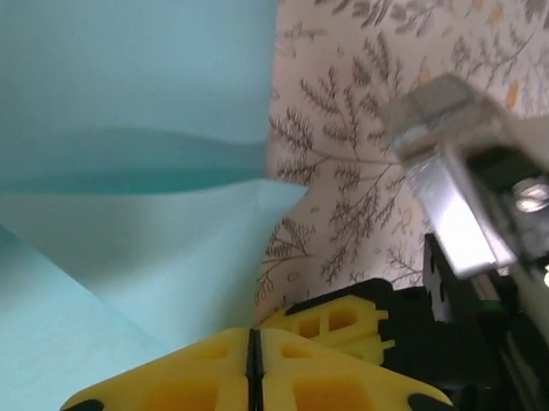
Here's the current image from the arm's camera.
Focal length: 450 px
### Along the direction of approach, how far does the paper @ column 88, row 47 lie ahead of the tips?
3.8 cm.

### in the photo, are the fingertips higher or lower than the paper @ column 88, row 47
Lower.

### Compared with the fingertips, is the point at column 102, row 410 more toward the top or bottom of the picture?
Bottom.

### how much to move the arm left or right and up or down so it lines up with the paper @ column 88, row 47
3.9 cm left; 5.5 cm up.

